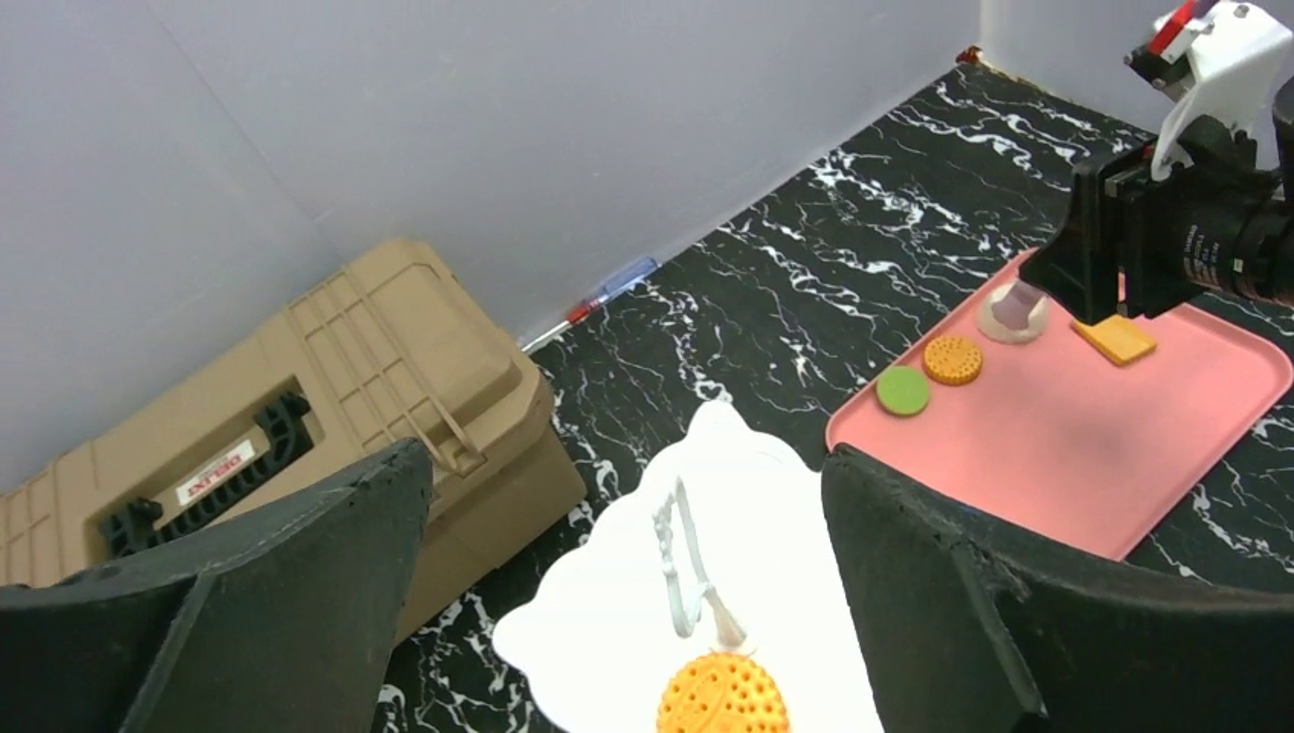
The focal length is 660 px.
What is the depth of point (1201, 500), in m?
0.472
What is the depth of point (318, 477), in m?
0.415
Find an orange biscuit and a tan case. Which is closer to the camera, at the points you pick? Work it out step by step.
Orange biscuit: pixel (721, 698), depth ≈ 23.8 cm
Tan case: pixel (383, 362), depth ≈ 46.1 cm
Depths: 23.8 < 46.1
Closer: orange biscuit
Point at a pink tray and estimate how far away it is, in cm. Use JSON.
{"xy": [1071, 443], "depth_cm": 51.6}
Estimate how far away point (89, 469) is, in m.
0.473
